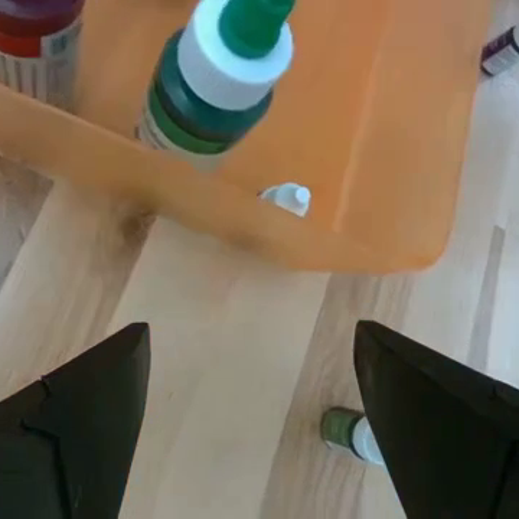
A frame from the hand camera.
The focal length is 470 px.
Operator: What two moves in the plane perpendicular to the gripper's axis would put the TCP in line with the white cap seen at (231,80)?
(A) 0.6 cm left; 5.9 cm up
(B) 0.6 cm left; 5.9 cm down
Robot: (A) 0.6 cm left; 5.9 cm up
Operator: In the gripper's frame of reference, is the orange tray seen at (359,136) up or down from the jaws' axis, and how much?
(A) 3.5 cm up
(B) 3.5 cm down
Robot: (A) 3.5 cm up
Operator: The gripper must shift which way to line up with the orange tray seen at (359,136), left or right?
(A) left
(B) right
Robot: (B) right
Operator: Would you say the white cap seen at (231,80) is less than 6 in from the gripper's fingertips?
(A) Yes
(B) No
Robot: (A) Yes
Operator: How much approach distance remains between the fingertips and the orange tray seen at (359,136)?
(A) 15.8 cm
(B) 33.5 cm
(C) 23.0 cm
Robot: (A) 15.8 cm
